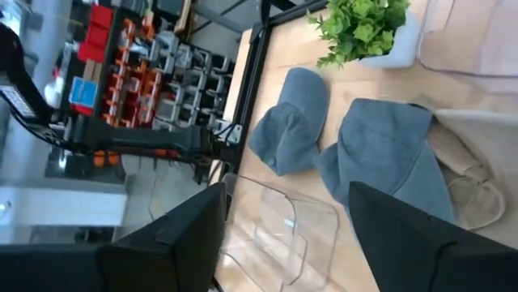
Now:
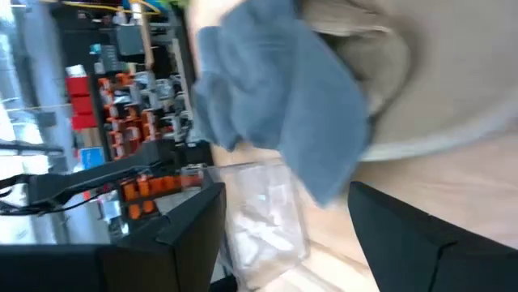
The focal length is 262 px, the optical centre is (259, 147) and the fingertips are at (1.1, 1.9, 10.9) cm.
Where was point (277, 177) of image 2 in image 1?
[320, 218]
